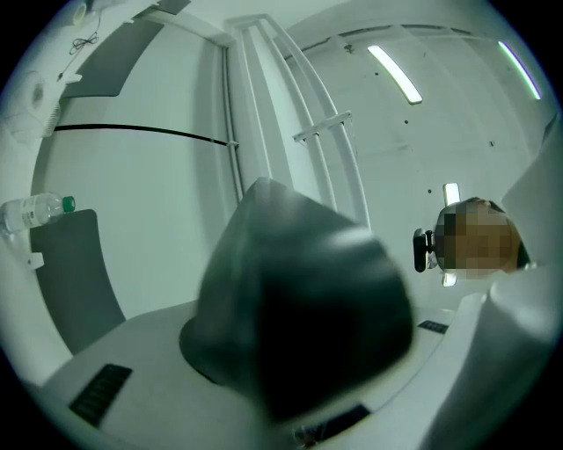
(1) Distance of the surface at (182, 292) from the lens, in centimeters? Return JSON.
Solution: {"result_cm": 52.2}
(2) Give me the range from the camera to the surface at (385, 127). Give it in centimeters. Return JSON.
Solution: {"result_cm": 130.0}
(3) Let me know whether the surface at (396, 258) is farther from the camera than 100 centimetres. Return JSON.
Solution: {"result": true}
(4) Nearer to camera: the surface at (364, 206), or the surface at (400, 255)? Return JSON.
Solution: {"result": "surface at (364, 206)"}
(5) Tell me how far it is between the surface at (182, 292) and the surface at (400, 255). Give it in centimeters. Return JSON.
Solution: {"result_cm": 222.5}
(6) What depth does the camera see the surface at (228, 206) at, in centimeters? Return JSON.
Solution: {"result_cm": 82.8}
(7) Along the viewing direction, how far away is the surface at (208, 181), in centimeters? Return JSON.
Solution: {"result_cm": 74.2}
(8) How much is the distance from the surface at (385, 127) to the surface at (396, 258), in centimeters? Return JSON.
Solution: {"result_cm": 181.3}
